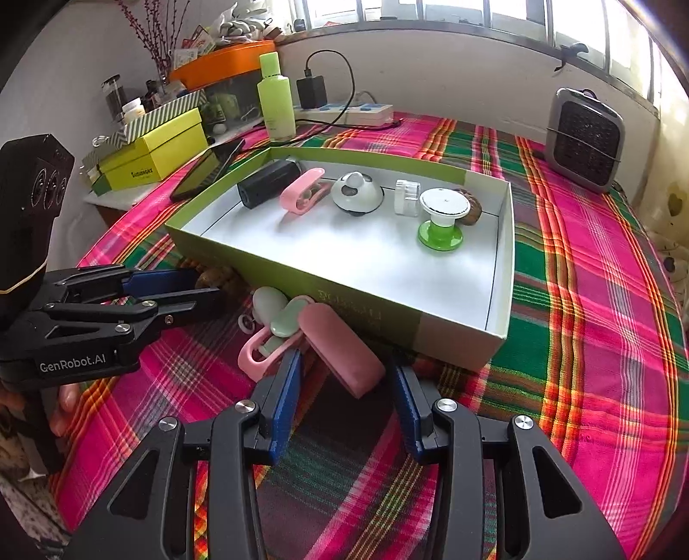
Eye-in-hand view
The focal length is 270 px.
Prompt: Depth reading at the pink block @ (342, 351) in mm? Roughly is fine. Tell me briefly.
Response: The pink block @ (342, 351) sits about 112 millimeters away.

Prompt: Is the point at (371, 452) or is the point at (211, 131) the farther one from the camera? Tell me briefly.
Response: The point at (211, 131) is further.

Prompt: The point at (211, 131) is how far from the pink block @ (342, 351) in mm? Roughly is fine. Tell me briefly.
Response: roughly 672 millimeters

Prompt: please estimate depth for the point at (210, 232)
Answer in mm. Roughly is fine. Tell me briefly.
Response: Its depth is about 217 millimeters.

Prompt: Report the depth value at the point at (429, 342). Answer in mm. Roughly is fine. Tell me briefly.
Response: Roughly 115 millimeters from the viewpoint.

